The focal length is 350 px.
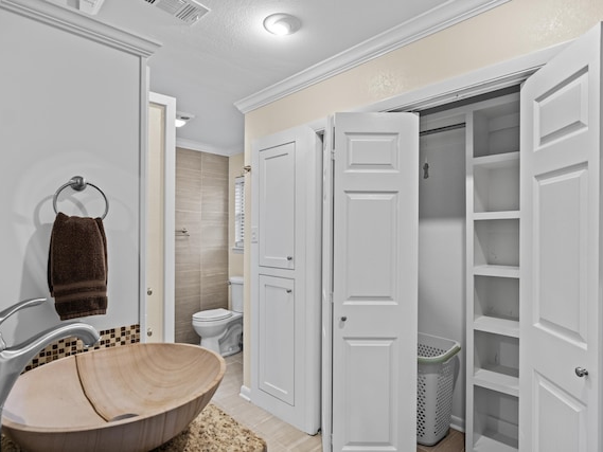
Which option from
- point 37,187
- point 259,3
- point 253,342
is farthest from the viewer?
point 253,342

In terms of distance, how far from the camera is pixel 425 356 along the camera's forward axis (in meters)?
2.56

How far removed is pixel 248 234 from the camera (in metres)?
2.91

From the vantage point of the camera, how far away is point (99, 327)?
44.9 inches

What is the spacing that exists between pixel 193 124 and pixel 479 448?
3.60 metres

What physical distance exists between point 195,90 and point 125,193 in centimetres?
184

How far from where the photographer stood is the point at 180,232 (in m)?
4.07

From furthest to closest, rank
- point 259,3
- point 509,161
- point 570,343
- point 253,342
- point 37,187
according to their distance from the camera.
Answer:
point 253,342, point 509,161, point 259,3, point 570,343, point 37,187

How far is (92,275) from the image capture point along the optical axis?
1059 mm

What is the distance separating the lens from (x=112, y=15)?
71.1 inches

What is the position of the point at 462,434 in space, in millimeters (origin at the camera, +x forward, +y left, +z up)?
(2390, -1122, -1453)

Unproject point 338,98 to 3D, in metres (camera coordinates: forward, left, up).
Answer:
(2.34, -0.25, 0.86)

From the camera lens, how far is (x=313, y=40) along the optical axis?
207 centimetres

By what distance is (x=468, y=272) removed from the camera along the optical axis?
2.23 metres

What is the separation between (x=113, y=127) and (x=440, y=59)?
63.2 inches

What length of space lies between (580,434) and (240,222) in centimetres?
383

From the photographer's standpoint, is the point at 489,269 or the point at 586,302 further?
the point at 489,269

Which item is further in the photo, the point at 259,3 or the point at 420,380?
the point at 420,380

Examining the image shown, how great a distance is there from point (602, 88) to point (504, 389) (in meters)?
1.70

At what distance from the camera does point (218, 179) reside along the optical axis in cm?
454

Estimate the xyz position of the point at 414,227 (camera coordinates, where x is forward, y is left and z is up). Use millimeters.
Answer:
(1913, -631, -6)

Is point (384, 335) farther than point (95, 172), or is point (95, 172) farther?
point (384, 335)

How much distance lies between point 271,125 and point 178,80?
0.76 metres
